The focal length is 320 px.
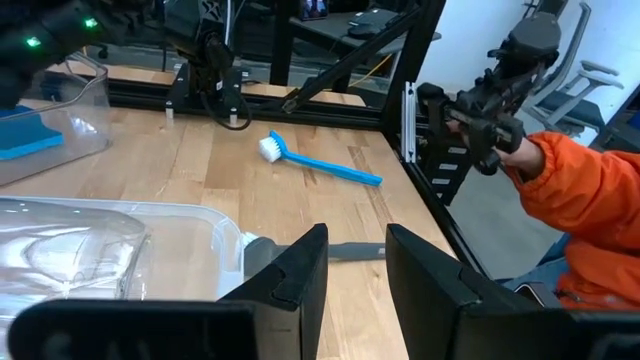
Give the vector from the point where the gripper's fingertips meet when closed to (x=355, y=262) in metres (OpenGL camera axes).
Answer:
(0.030, -0.077, -0.286)

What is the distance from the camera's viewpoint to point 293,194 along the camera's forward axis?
47.3 cm

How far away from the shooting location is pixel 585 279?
0.582 metres

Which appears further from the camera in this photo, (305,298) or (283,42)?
(283,42)

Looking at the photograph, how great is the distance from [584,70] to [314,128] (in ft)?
6.647

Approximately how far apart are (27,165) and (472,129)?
57.4 cm

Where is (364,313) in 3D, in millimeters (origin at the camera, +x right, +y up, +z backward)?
(44, -137, -342)

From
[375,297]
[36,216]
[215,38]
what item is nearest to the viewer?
[36,216]

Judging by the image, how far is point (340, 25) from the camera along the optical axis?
51.89 inches

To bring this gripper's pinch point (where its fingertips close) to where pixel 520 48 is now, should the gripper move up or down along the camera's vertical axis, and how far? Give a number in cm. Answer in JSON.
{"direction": "up", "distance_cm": 18.4}

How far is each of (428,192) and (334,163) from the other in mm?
165

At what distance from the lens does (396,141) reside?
65.3 cm

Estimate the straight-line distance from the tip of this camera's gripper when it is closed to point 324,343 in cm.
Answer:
23.9

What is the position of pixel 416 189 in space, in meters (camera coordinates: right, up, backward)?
(0.163, -0.010, -0.562)

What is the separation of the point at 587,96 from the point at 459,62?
96.0 centimetres

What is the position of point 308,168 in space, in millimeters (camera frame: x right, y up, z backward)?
(-24, 25, -534)

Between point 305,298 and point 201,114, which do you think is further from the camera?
point 201,114

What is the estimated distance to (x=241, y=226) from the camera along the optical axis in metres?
0.404

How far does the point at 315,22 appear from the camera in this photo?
132.2cm

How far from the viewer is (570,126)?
1931mm

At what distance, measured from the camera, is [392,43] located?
59.4 centimetres

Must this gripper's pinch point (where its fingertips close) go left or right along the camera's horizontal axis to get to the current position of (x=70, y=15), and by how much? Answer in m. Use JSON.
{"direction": "left", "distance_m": 0.249}

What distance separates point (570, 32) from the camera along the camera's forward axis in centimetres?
185.8

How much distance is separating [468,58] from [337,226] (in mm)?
2674

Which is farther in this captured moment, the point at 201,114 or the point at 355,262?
the point at 201,114

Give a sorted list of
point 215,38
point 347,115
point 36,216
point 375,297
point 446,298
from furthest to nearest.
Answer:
point 347,115 > point 215,38 > point 375,297 > point 36,216 > point 446,298

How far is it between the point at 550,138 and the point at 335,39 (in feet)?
3.114
